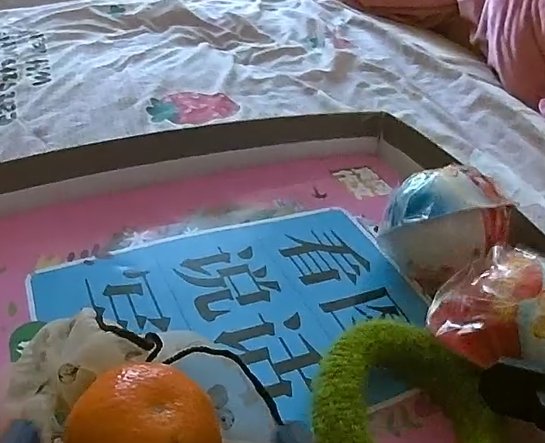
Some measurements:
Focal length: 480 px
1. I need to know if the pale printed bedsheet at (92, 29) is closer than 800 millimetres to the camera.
Yes
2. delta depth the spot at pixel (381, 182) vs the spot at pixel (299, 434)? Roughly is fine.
187 millimetres
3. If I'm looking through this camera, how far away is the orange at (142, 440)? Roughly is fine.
96 millimetres
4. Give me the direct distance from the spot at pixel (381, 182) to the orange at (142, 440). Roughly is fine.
231 millimetres
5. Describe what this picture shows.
An open, shallow box with a pink and blue inside printed with Chinese characters sits on a pale printed sheet, with an orange, a fuzzy green curved item, a drawstring pouch and plastic-wrapped items in or above it.
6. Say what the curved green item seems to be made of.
It seems to be made of a fuzzy, yarn-like fabric.
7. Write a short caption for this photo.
An orange and assorted small items with a shallow box on a printed sheet.
